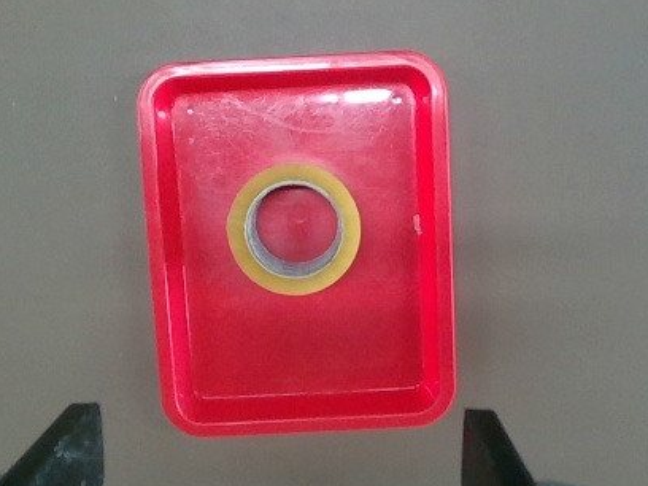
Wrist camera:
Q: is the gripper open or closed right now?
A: The gripper is open, with its two fingers spread apart.
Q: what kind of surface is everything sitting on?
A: A plain grey flat surface
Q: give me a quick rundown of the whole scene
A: A roll of yellowish tape lies flat inside a red rectangular tray, seen from above. The tray sits on a plain grey surface, and two dark gripper fingers show at the bottom corners of the view.
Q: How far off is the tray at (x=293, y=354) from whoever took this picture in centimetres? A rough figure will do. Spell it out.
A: Fifty-eight centimetres
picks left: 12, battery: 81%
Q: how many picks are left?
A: 12 picks
